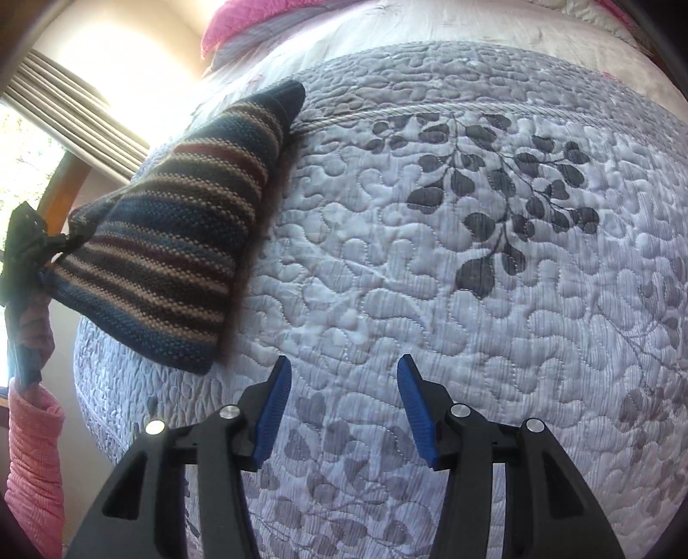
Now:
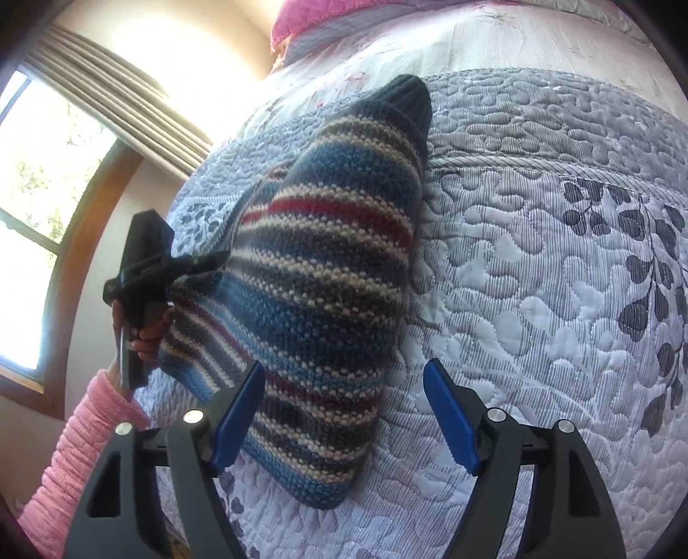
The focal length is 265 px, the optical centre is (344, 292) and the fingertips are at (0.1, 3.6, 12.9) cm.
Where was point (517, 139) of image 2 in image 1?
[347, 103]
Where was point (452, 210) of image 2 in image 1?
[290, 164]
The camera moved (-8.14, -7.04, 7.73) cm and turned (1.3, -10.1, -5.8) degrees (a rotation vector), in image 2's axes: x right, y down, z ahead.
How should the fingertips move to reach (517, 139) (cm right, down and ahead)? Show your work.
Same point in image 1: (347, 103)
Lens distortion: too large to triangulate
Estimated depth ≈ 16.0 cm
Right of the camera ≈ 14.7 cm
Down from the camera ≈ -12.9 cm
Offset = (right, down, depth) - fingertips = (14.7, -12.9, 16.0) - (0.1, 3.6, 12.9) = (14.6, -16.5, 3.1) cm
If I closed now, would that point be between the fingertips? no
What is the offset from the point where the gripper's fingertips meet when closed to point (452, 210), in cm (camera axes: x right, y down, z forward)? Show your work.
Same point in image 1: (290, 164)
Lens distortion: too large to triangulate
Estimated depth ≈ 18.3 cm
Right of the camera ≈ 8.3 cm
Down from the camera ≈ -6.3 cm
Offset = (right, down, depth) - fingertips = (8.3, -6.3, 18.3) - (0.1, 3.6, 12.9) = (8.2, -9.9, 5.4) cm
If I closed now, would that point be between the fingertips? no
